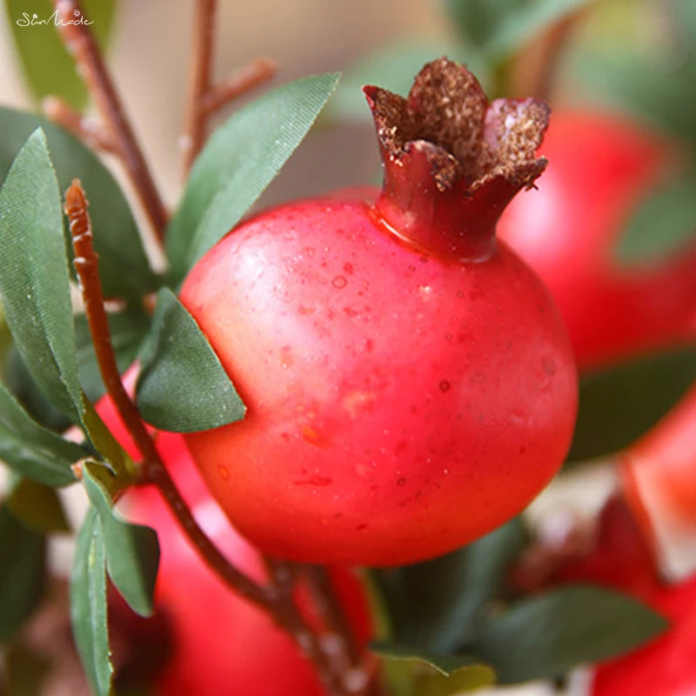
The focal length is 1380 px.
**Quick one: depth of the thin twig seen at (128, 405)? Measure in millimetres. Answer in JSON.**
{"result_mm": 148}

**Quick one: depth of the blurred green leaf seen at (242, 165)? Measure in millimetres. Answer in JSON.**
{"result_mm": 150}

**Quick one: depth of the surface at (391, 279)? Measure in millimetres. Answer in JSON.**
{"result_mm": 136}

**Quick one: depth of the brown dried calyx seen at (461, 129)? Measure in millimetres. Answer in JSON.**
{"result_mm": 144}

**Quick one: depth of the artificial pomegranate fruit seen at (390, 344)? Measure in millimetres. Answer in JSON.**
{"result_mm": 133}

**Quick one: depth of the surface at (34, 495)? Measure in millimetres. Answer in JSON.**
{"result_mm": 171}

